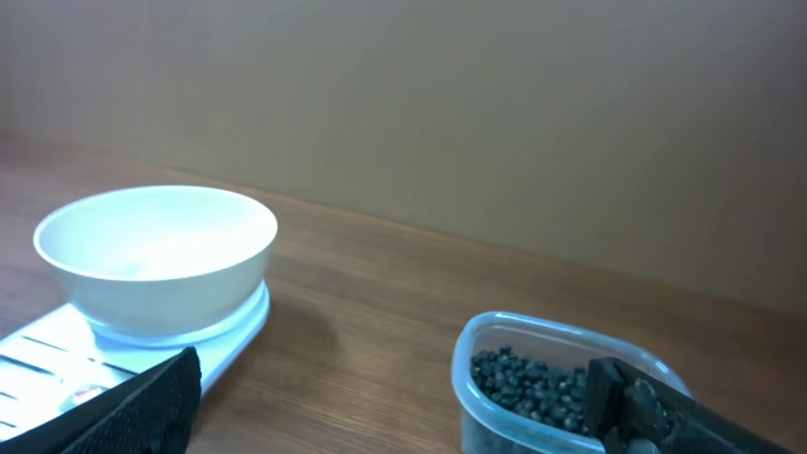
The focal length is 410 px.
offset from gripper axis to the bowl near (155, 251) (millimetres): left by 233, then down by 110
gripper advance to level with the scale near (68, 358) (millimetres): 153
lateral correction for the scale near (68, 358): left
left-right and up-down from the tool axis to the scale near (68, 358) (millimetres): left by 240, then down by 137
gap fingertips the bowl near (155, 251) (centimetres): 37.1
